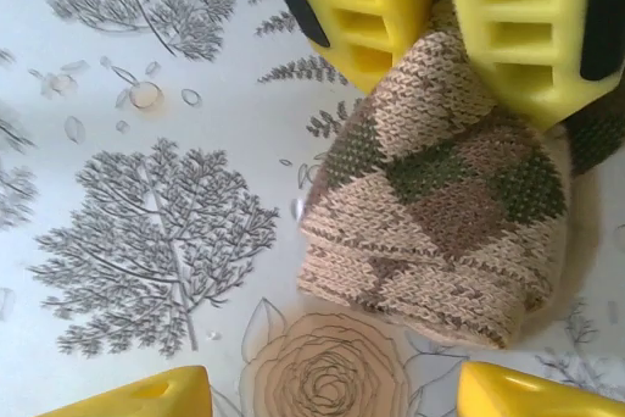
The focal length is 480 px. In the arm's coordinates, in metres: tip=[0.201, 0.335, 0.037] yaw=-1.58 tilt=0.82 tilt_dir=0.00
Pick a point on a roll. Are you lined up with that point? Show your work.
Roll: pixel (447, 196)
Going straight down, the gripper lands at: (335, 391)
Error right in the image ~ 0.023 m
Error up in the image ~ 0.035 m
Image right, in the arm's axes = (cos(yaw), sin(yaw)) = (cos(-1.58), sin(-1.58)) = (-0.009, -1.000)
Image up, in the arm's axes = (-sin(yaw), cos(yaw)) = (1.000, -0.009)
Move = error right * image right + error up * image up = 0.023 * (-0.009, -1.000) + 0.035 * (1.000, -0.009) = (0.035, -0.023) m
Target = tip + move = (0.201, 0.335) + (0.035, -0.023) = (0.236, 0.312) m
Length of the move = sqrt(0.035**2 + (-0.023)**2) = 0.042 m
Lined up (within 0.02 m)? 0.042 >= 0.02, so no
